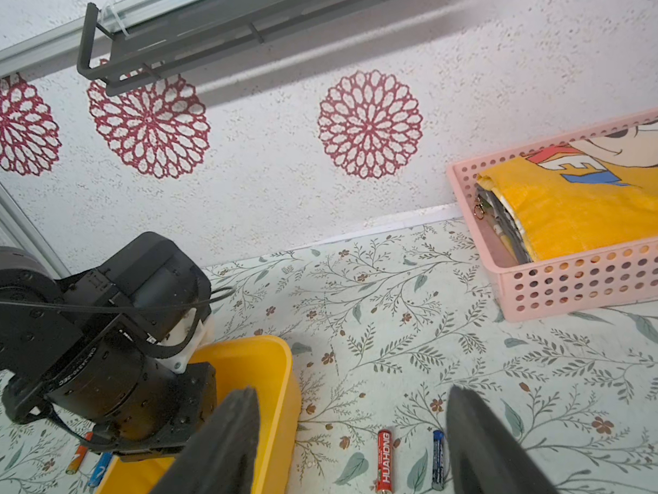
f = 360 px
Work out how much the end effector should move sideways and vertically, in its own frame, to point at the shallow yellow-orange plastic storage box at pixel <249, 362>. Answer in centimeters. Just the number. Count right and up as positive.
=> [-12, -26]
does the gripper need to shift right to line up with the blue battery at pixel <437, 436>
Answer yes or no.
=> Yes.
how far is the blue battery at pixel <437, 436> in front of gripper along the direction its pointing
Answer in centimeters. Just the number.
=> 15
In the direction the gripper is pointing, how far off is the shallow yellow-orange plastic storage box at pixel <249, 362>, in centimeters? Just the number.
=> 24
